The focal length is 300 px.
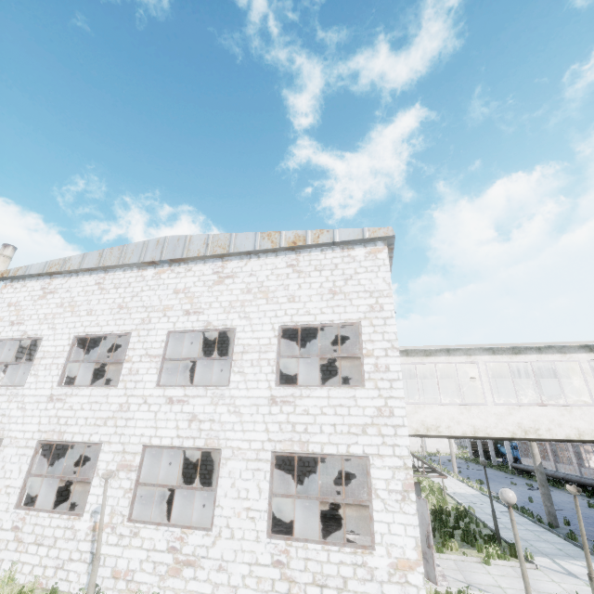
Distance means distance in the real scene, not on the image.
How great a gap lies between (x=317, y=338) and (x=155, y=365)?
10958 mm

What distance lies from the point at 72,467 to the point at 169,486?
1305 centimetres

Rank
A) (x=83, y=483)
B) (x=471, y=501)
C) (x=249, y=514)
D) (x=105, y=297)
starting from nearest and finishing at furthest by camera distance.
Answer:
(x=249, y=514) < (x=105, y=297) < (x=83, y=483) < (x=471, y=501)

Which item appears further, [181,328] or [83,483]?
[83,483]

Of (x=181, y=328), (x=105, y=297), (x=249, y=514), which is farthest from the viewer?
(x=105, y=297)

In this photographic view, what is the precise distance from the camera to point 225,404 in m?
9.87

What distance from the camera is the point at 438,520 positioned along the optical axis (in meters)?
15.6

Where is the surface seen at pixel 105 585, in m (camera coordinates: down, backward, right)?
(8.27, -8.52, -5.50)

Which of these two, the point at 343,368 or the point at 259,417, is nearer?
the point at 259,417

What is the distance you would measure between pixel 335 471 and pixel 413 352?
9.21 m

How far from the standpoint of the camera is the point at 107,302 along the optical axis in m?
12.9

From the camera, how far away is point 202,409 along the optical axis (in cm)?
997

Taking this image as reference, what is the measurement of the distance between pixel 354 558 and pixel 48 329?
14.5m

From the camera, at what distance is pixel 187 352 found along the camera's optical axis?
21562 mm

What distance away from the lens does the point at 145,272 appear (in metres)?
13.1

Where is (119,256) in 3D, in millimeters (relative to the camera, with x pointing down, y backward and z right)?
(-1825, -13422, -8032)

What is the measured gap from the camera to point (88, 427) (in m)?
10.7

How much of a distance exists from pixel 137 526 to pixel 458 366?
1411 centimetres

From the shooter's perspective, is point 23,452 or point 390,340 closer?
point 390,340

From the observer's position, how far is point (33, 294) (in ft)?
46.3

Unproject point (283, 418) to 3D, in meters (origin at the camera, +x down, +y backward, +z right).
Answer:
(3.78, -9.27, -0.42)

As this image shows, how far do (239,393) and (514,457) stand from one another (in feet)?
189

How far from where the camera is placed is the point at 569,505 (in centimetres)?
2212
